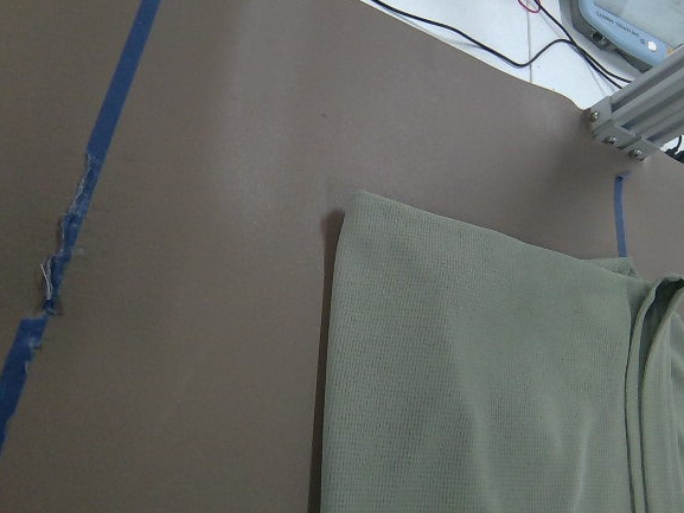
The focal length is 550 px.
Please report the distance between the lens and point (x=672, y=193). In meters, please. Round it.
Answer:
It's about 0.52 meters away.
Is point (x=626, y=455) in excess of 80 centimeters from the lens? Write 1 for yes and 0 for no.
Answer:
0
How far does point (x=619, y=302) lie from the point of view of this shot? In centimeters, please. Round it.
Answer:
I'd estimate 43 centimeters.
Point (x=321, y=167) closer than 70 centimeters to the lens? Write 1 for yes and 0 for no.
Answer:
1
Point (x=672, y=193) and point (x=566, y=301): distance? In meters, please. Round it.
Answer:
Estimated: 0.21 meters.
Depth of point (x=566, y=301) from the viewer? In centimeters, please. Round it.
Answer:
Depth: 40 centimeters.
